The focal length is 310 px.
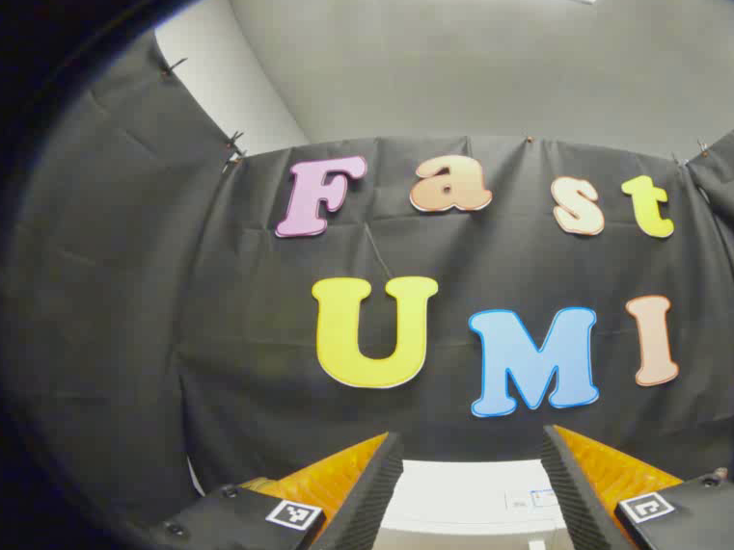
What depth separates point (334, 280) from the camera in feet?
2.863

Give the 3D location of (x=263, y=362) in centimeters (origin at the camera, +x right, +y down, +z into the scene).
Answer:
(-30.6, 26.4, 80.9)

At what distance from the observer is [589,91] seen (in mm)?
1411

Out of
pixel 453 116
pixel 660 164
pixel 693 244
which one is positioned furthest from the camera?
pixel 453 116

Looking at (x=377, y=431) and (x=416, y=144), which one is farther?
(x=416, y=144)

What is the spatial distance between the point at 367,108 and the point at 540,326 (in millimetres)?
2529

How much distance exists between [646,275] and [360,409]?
0.955 metres

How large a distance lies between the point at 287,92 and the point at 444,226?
8.292 ft

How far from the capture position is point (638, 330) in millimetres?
597

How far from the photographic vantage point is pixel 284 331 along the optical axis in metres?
0.838

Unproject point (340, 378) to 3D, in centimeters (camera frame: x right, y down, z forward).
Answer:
(-8.0, 29.4, 75.6)

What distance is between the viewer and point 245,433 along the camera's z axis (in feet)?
2.428

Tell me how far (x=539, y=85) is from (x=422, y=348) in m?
2.238

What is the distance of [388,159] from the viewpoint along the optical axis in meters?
1.066

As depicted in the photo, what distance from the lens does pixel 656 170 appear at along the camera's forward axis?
31.68 inches

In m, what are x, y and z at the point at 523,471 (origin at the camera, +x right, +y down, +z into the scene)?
(0.262, 0.428, 0.416)

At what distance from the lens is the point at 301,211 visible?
101.3cm

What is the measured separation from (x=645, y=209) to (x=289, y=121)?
2948 mm

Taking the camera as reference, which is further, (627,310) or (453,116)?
(453,116)

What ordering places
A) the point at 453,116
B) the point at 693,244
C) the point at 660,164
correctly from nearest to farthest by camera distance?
the point at 693,244, the point at 660,164, the point at 453,116

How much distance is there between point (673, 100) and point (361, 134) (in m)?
2.707

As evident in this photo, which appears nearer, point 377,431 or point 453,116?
point 377,431

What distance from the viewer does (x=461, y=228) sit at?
33.89 inches
